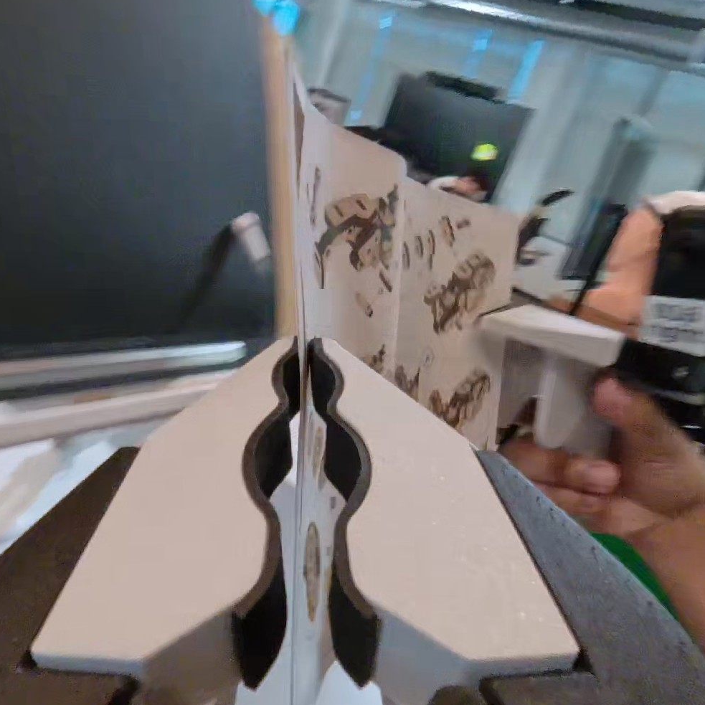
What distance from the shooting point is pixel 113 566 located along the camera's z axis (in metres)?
0.071

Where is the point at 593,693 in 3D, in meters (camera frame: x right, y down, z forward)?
(0.025, 0.037, 0.060)

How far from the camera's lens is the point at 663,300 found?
0.343 meters

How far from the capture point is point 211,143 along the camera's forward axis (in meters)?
0.310

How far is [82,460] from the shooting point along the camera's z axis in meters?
0.419

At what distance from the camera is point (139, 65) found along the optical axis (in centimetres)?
27.6

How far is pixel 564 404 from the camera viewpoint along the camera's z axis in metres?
0.273

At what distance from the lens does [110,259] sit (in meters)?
0.258

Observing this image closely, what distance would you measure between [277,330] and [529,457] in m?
0.163

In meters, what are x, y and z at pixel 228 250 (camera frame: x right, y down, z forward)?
(-0.070, -0.054, 0.319)

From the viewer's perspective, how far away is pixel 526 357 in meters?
0.290

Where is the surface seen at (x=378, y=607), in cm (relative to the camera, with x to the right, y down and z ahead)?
(0.3, 3.1, 6.8)

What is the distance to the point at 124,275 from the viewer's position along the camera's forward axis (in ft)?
0.868
